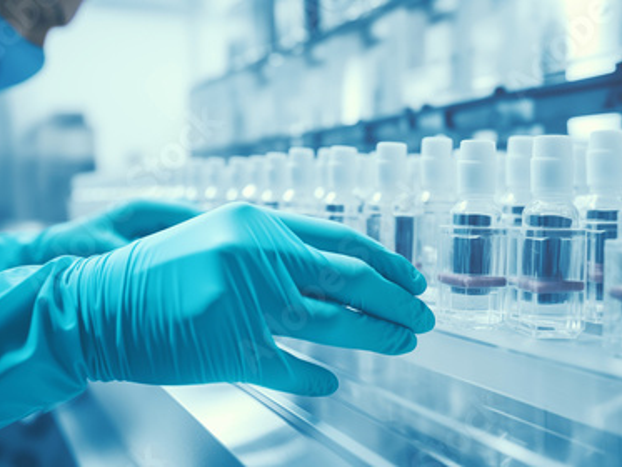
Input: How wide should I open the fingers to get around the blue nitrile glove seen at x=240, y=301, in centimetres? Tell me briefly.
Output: The real width of the blue nitrile glove seen at x=240, y=301 is roughly 8.8 centimeters.
